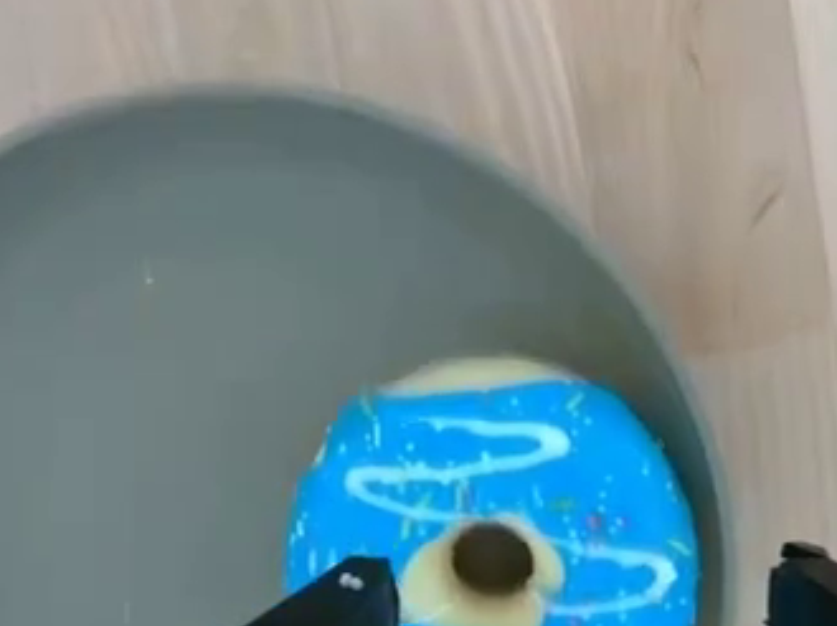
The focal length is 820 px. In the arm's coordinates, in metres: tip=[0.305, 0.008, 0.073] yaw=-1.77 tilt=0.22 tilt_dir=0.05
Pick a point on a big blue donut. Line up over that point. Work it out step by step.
Big blue donut: at (495, 563)
Spot straight below the gripper: (573, 497)
Gap right in the picture ~ -0.014 m
Gap up in the picture ~ -0.015 m
Picture right, in the arm's axes = (cos(yaw), sin(yaw)) = (cos(-1.77), sin(-1.77)) = (-0.198, -0.980)
Picture up, in the arm's axes = (-sin(yaw), cos(yaw)) = (0.980, -0.198)
Move = gap right * picture right + gap up * picture up = -0.014 * (-0.198, -0.980) + (-0.015) * (0.980, -0.198) = (-0.012, 0.017) m
Target = tip + move = (0.305, 0.008) + (-0.012, 0.017) = (0.293, 0.025) m
Length of the move = sqrt((-0.012)**2 + 0.017**2) = 0.021 m
Lined up already (within 0.02 m)? 0.021 >= 0.02, so no
